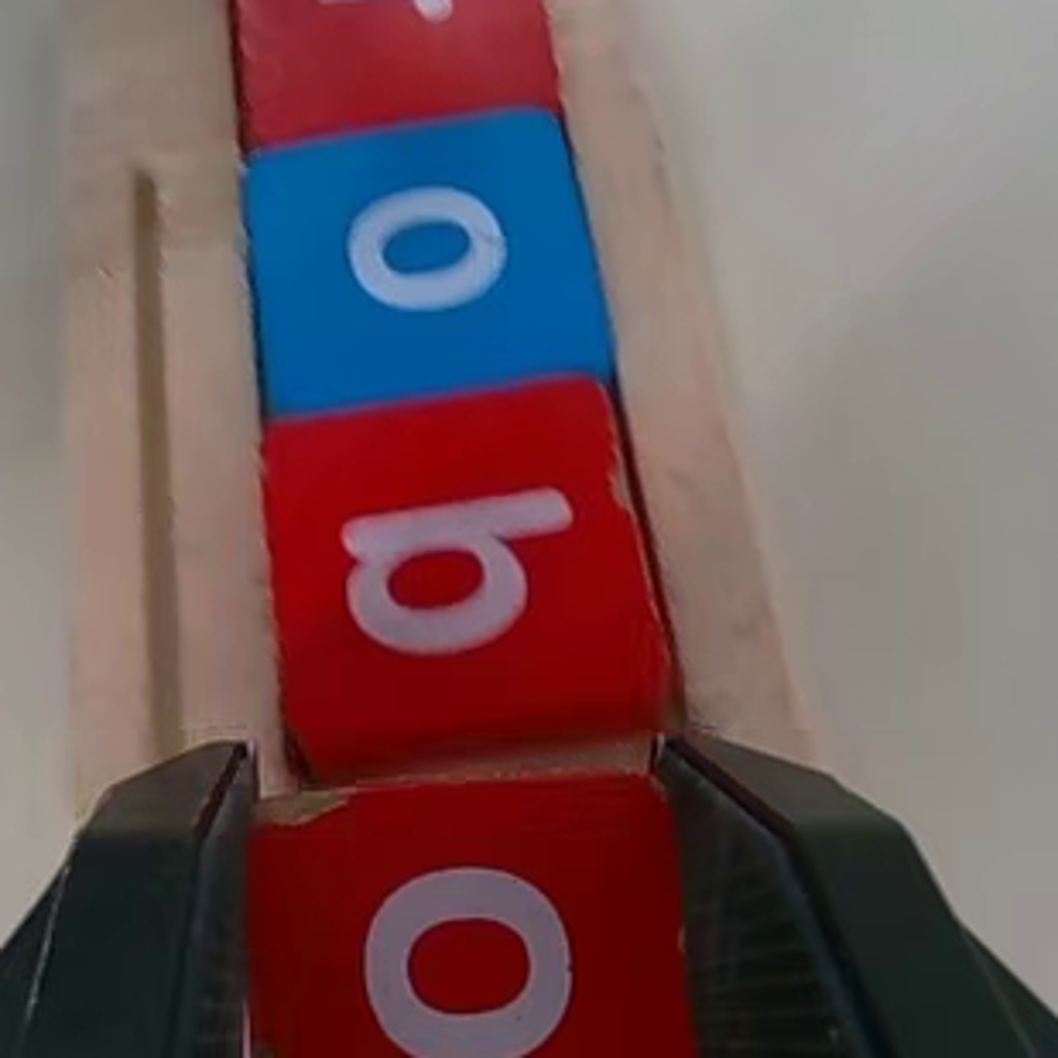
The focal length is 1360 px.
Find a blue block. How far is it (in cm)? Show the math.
Location: (422, 255)
Edges: (253, 281), (590, 240)
Size in pixels = √((590 - 253)² + (281 - 240)²) = 339 px
True size ≈ 3.1 cm
Depth = focal length × true size / size in pixels = 1360 × 3.1 / 339 = 12.4 cm
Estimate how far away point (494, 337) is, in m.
0.117
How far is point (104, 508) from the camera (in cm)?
12.5
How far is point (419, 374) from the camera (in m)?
0.116
